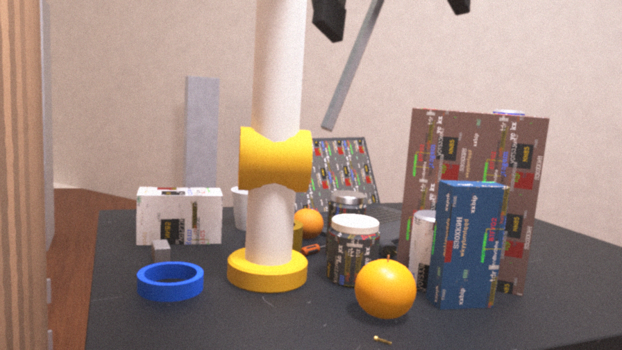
Question: From the camera, how far is the box at (179,215)?
Answer: about 90.9 cm

Question: From the camera, how far is the charger at (387,248)?
Answer: about 92.5 cm

Question: Please report the distance between the lens and the point at (96,344).
Answer: about 55.8 cm

Question: quick check: the jar at (350,247) or the screwdriver at (311,250) closer to cam?
Answer: the jar

